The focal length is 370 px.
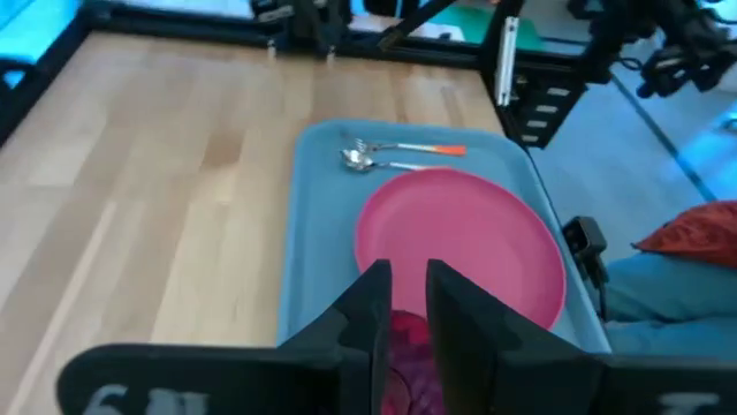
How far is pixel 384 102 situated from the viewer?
0.656 meters

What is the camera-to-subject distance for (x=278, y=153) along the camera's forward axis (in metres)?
0.537

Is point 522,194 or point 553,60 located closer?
point 522,194

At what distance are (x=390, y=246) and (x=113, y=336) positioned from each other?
0.299 m

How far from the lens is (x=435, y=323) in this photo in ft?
0.292

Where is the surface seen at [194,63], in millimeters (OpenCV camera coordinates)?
(-304, -251, 633)

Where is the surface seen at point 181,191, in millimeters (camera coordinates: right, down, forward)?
(-241, -24, 469)

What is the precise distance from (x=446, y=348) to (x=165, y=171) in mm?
500

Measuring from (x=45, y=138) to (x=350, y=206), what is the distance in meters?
0.409

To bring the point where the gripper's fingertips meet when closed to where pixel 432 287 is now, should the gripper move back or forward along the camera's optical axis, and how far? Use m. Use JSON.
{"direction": "back", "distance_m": 0.019}

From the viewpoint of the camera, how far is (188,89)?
1.937 ft

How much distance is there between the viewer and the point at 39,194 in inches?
16.99

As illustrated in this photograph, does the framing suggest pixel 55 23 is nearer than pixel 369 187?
No

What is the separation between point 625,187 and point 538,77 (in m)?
1.843

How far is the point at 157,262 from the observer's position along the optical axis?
1.334 ft

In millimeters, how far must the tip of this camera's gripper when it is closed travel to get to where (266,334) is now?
313

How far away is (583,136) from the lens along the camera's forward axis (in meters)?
2.474

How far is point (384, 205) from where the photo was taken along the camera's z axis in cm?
47.9

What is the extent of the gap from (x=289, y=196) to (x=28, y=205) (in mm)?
293

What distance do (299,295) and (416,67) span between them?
21.08 inches

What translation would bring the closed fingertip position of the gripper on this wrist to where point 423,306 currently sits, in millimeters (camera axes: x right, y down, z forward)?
(47, 86, 303)

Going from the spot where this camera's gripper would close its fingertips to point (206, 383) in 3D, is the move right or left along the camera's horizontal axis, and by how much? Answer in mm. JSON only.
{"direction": "left", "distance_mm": 26}

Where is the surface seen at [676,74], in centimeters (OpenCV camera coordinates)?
(51.6, -23.1, 62.4)

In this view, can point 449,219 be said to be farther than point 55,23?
No

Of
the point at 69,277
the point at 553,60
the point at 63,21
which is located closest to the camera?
the point at 69,277

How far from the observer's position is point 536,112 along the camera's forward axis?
0.856 m

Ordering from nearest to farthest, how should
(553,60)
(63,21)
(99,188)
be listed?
(99,188)
(63,21)
(553,60)
